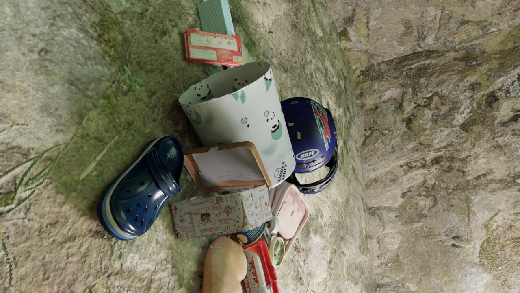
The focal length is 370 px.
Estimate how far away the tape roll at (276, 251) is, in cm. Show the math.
Edge pixels: (278, 236), (274, 266)
Real size parallel to the image plane ≈ 8.8 cm
Size in the image = sqrt((278 - 274)^2 + (266 - 236)^2) = 30 px
Distance from the camera = focal length * real size / size in the image = 370 * 8.8 / 30 = 108.5 cm
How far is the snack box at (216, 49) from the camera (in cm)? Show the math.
Edge pixels: (184, 44), (242, 52)
Real size parallel to the image plane ≈ 14.9 cm
Size in the image = sqrt((242 - 184)^2 + (52 - 44)^2) = 59 px
Distance from the camera = focal length * real size / size in the image = 370 * 14.9 / 59 = 93.4 cm
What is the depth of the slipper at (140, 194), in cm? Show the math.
Edge pixels: (182, 148), (105, 230)
Real size parallel to the image plane ≈ 20.3 cm
Size in the image = sqrt((182 - 105)^2 + (230 - 148)^2) = 112 px
Distance from the camera = focal length * real size / size in the image = 370 * 20.3 / 112 = 67.1 cm
